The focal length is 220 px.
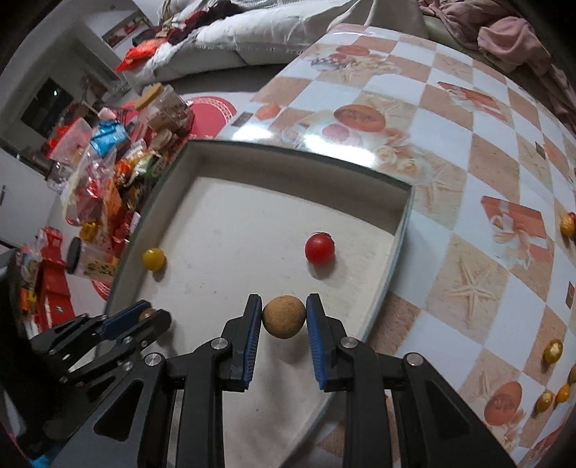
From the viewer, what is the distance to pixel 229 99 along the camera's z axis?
1.15 m

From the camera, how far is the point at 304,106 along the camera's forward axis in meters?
0.21

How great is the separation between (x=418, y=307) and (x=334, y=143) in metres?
0.15

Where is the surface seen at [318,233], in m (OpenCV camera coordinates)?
(0.024, -0.008, 0.146)

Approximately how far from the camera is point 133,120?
2.104ft

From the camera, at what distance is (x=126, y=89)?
8.575ft

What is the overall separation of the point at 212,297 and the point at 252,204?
0.277ft

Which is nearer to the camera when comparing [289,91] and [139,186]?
[289,91]

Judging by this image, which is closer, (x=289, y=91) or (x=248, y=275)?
(x=248, y=275)

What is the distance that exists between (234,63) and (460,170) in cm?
150.2

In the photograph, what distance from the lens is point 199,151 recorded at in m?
0.21

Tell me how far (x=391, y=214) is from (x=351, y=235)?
1.36 inches

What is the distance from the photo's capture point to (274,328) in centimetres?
11.9

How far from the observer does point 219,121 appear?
0.55 metres

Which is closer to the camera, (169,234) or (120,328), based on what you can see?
(120,328)

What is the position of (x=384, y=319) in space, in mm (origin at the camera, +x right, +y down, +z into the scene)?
(68, 49, 132)

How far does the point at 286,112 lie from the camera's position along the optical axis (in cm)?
21.3

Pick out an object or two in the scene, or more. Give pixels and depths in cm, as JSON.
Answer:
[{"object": "rough tan round fruit", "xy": [284, 317], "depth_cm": 11.8}, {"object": "red tomato", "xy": [319, 248], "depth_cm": 14.0}, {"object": "yellow tomato", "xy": [154, 258], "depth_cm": 18.1}]
